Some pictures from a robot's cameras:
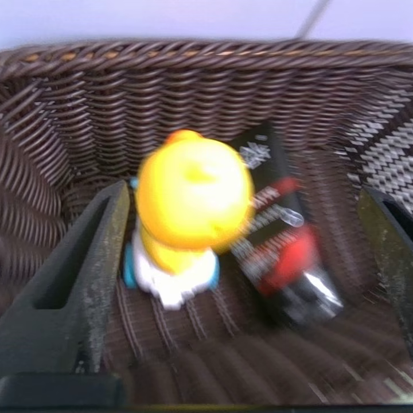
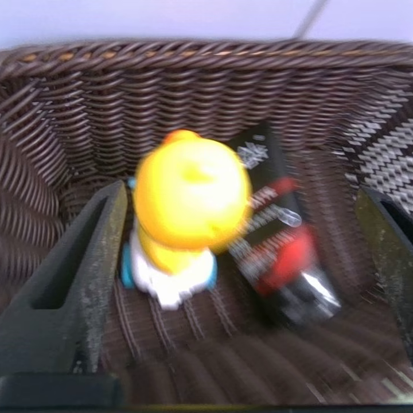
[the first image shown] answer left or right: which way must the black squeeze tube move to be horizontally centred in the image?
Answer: left
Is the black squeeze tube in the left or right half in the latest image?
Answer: right
